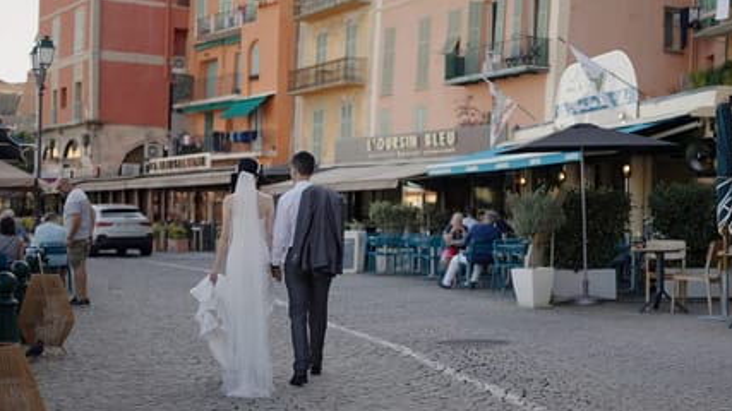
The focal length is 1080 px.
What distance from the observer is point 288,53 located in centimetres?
4189

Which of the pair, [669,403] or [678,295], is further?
[678,295]

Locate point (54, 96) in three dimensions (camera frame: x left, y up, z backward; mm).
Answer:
(15769, 5498, -55244)

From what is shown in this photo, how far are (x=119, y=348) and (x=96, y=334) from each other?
1122mm

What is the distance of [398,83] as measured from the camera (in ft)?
113

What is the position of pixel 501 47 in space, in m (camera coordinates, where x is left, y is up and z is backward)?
(-3.72, 4.35, -29.49)

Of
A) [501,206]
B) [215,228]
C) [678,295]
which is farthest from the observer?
[215,228]

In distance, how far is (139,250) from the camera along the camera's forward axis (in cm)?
3056

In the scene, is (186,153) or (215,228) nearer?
(215,228)

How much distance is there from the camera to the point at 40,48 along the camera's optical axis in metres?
20.8

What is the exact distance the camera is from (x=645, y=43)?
28.8 meters

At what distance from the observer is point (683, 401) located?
6.96 meters

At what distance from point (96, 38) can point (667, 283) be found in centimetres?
4009

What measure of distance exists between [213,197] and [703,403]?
1561 inches

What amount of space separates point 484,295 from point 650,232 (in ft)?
10.9

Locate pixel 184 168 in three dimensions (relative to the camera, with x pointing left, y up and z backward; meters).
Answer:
(7.50, 1.52, -44.85)

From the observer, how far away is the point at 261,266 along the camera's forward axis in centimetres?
750

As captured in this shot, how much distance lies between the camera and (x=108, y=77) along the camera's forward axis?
5088cm

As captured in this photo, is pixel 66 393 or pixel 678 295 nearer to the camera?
pixel 66 393

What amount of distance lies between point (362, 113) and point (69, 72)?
22.0 m

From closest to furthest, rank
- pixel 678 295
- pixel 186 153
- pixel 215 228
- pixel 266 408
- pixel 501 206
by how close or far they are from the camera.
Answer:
pixel 266 408 < pixel 678 295 < pixel 501 206 < pixel 215 228 < pixel 186 153

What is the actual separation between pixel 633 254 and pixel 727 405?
29.0 feet

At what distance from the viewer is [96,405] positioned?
691 cm
